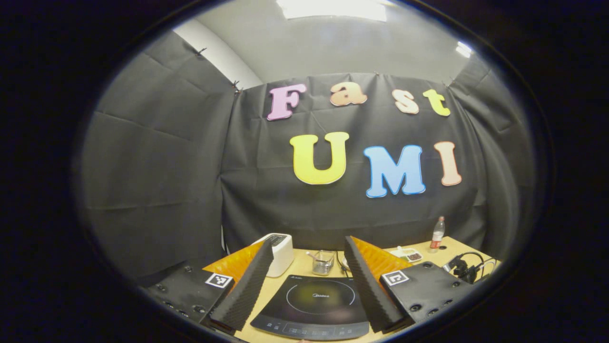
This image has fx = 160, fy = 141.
Does pixel (345, 85) lie beyond 200 cm of the camera? Answer: No.
Give the 3D distance separating pixel (345, 85) and pixel (297, 162). Report lengths in cm. Answer: 77.0 cm.
Estimate depth: pixel (184, 152). Report lengths in cm. Answer: 69.5 cm.
which one is more distant pixel (379, 217) or pixel (371, 77) Answer: Pixel (371, 77).
I want to know how far pixel (221, 253) is from the camera. Report lengths in cm. Answer: 78.0 cm.
Estimate, in the real 3D scene, the distance from pixel (357, 227) to pixel (371, 77). Report lengths in cm. Answer: 126.5 cm.
Report the depth value at pixel (297, 162). Report lengths in cm. Answer: 92.0 cm.
